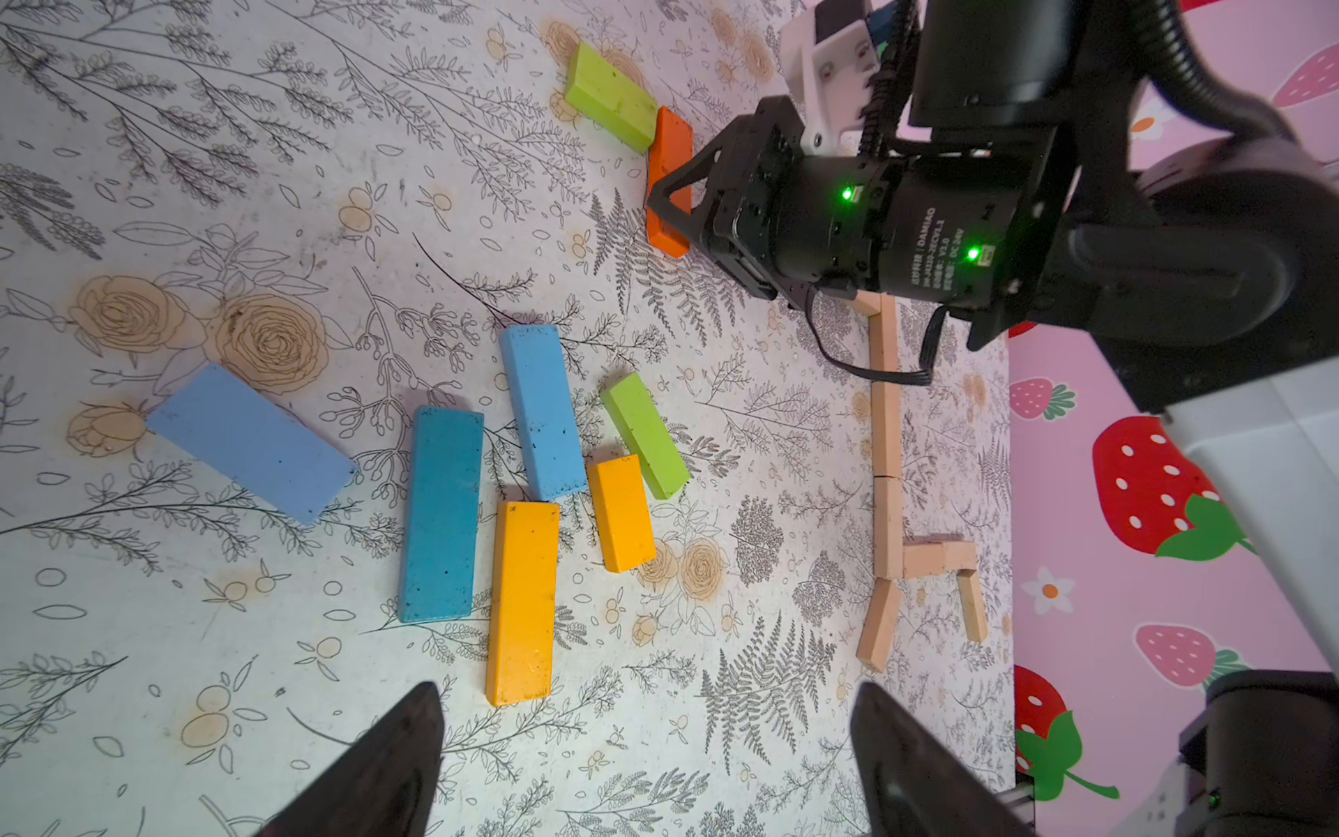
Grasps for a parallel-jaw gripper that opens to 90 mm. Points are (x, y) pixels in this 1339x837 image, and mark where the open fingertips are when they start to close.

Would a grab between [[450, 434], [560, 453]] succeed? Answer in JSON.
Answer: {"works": false, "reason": "finger_hits_object"}

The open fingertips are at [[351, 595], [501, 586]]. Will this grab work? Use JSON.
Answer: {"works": false, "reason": "blocked"}

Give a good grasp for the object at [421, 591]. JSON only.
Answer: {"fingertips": [[388, 515], [483, 515]]}

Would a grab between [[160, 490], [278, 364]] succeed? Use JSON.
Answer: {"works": true}

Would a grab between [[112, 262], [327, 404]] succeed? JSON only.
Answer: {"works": false, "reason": "misses"}

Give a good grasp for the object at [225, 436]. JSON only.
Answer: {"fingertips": [[206, 506], [314, 400]]}

